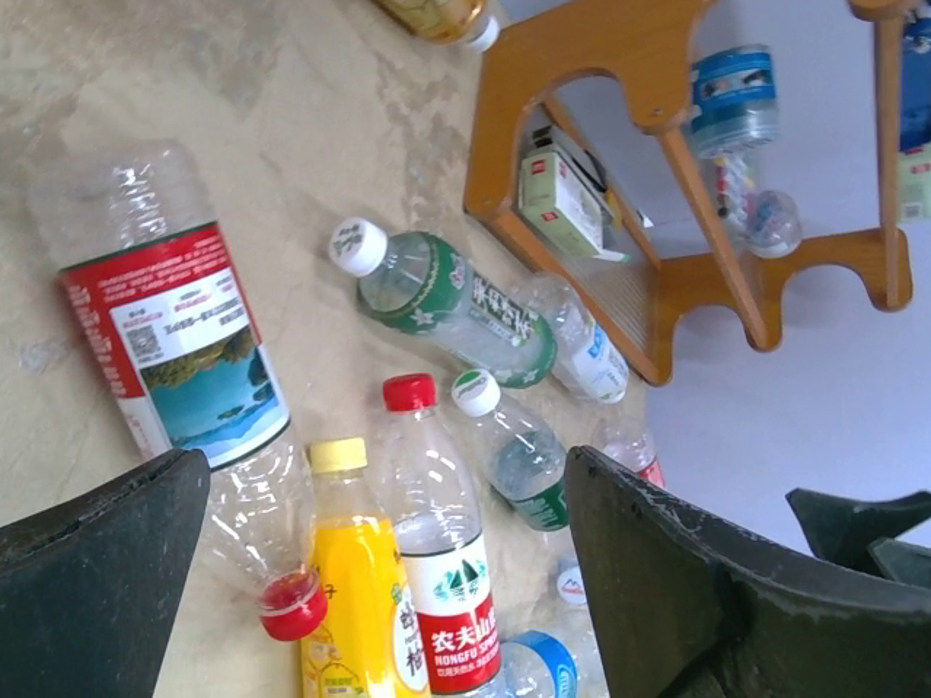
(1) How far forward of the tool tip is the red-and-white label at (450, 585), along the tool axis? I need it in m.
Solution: 0.064
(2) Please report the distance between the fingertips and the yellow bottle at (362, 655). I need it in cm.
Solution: 20.7
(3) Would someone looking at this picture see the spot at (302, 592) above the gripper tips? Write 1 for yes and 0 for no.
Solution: 0
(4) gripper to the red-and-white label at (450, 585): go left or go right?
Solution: right
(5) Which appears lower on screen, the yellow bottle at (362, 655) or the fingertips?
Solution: the yellow bottle at (362, 655)
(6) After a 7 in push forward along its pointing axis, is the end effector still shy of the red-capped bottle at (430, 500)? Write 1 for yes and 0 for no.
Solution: 0
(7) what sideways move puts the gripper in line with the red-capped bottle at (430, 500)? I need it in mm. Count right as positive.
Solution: +16
